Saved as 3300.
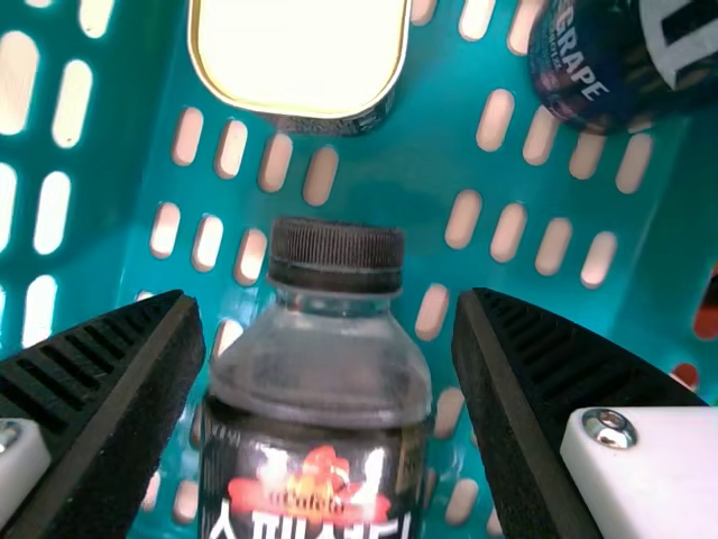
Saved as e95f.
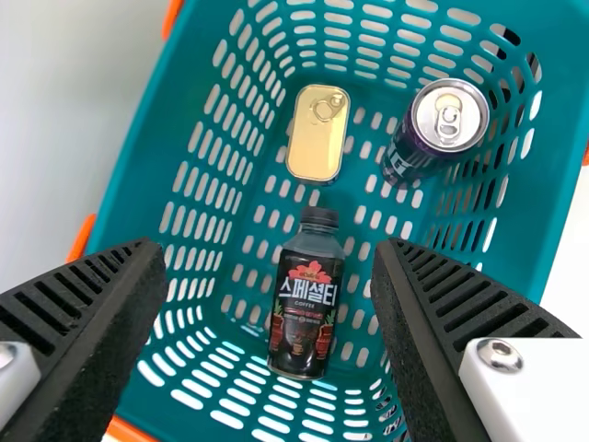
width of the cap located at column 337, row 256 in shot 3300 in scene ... 1.8 cm
